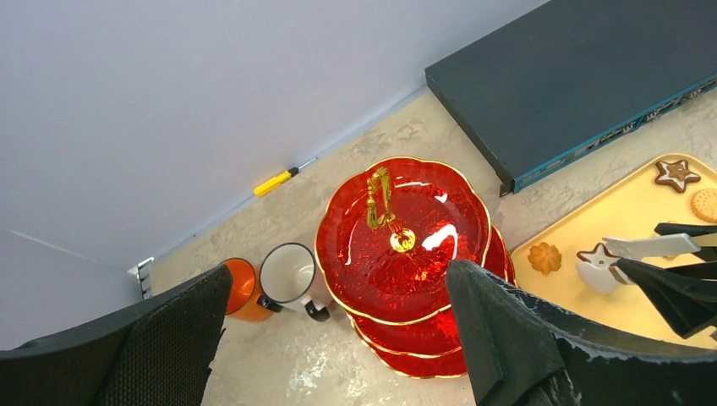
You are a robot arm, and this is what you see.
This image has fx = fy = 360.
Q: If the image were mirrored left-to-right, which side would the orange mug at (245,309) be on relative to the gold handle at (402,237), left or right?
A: Right
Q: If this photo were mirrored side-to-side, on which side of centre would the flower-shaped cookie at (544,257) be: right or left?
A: Left
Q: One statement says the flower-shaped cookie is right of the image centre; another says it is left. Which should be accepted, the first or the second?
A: The first
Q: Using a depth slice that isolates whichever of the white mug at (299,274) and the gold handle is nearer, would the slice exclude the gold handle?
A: No
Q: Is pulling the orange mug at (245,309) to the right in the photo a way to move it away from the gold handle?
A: No
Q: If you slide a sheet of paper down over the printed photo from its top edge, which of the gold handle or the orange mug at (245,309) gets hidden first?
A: The gold handle
